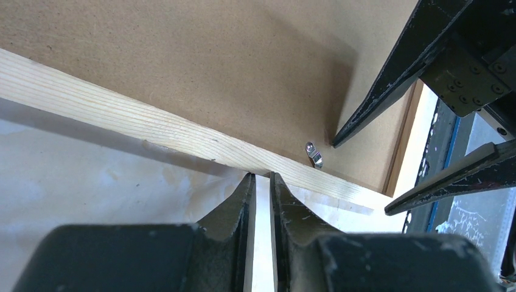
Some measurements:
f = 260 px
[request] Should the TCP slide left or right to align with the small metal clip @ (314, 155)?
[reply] right
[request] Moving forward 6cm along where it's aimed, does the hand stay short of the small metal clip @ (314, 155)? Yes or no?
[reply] no
